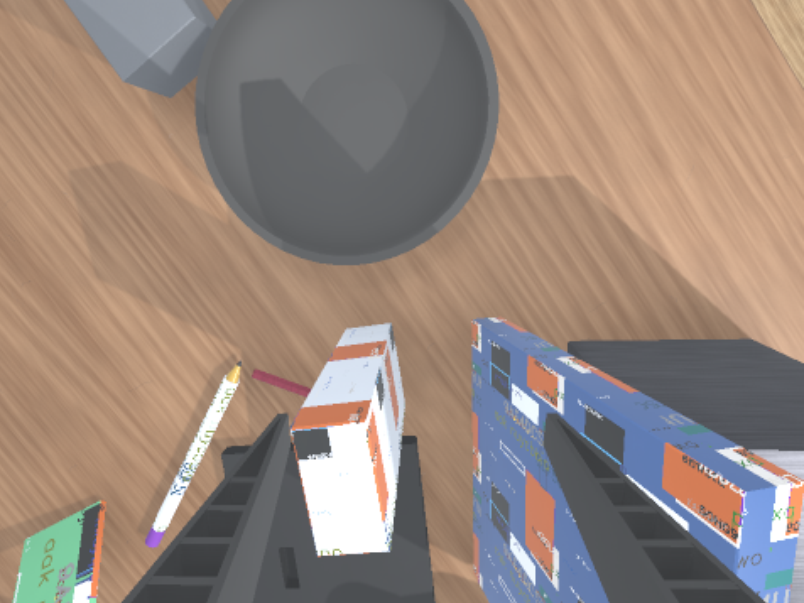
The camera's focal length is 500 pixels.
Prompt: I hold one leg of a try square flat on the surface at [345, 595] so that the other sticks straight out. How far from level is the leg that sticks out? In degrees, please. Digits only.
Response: 90

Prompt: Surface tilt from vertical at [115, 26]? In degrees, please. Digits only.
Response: 90

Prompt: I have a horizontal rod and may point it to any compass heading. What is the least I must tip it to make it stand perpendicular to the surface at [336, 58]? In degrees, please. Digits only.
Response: 67

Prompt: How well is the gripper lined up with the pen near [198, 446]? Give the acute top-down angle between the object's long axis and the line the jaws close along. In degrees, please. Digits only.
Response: 62

